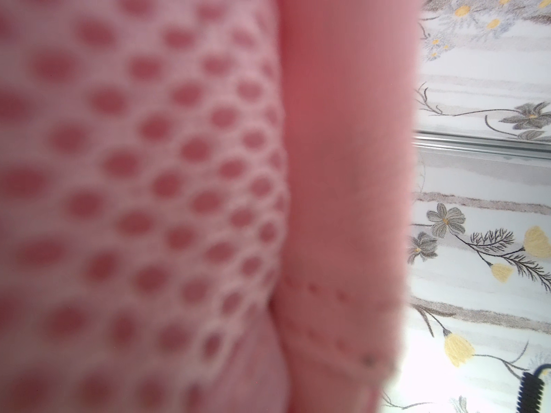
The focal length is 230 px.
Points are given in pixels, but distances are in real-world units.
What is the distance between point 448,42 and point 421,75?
0.084 meters

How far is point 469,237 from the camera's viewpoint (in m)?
0.681

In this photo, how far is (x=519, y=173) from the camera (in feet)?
2.239

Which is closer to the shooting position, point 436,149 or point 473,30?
point 473,30

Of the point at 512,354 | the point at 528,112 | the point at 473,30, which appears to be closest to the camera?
the point at 473,30

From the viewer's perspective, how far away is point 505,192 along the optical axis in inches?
26.82

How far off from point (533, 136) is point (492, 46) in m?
0.374

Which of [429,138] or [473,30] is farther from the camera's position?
[429,138]

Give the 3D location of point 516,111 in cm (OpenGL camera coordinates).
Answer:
(55.6, 20.7, -57.0)

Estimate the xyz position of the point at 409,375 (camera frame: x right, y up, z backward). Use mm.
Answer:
(367, -436, -665)

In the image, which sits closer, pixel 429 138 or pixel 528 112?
pixel 528 112

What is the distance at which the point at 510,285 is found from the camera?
0.653 meters

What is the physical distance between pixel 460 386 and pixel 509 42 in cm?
74.7

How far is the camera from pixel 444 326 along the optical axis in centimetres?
66.6

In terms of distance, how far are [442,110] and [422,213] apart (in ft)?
0.867

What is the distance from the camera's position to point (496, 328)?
2.121ft

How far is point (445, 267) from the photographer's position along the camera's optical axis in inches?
26.83

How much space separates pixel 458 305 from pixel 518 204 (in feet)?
1.006

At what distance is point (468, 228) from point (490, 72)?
0.386m

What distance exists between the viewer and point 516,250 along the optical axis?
0.660 metres

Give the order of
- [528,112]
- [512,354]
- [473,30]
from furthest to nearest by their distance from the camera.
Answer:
[512,354] > [528,112] > [473,30]

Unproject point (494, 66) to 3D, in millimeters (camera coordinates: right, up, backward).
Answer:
(415, 250, -465)

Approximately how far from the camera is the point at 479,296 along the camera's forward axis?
0.661 m
